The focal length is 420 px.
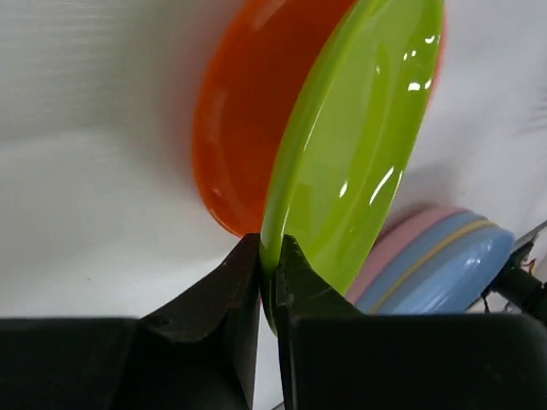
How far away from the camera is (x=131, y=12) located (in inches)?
5.13

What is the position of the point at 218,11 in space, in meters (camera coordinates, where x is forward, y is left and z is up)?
(0.147, 0.020, 0.070)

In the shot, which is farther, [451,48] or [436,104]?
[436,104]

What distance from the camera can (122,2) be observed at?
0.417 ft

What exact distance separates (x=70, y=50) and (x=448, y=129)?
26.8 centimetres

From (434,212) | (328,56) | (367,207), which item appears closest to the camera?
(328,56)

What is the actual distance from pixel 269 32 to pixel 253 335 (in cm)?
11.1

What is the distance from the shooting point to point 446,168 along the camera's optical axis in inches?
13.75

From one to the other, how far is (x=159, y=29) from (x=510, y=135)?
14.66 inches

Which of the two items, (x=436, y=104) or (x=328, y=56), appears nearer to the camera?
(x=328, y=56)

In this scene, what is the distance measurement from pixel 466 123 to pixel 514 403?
334mm

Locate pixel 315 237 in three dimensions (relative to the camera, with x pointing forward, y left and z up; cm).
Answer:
(20.1, -2.0, -1.6)

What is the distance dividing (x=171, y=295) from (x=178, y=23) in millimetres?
139

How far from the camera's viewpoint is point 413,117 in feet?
0.698

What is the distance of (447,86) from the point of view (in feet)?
0.894

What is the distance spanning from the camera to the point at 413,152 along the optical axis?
11.57 inches

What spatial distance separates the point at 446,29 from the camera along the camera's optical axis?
0.768 feet

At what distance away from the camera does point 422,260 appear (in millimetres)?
305

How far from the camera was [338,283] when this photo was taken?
217 millimetres

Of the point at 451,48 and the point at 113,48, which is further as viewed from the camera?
the point at 451,48

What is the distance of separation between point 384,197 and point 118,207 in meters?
0.137

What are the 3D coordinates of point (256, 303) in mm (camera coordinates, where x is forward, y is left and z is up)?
(123, 5, -29)

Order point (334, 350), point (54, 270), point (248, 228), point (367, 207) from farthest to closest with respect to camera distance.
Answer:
point (367, 207) → point (248, 228) → point (54, 270) → point (334, 350)
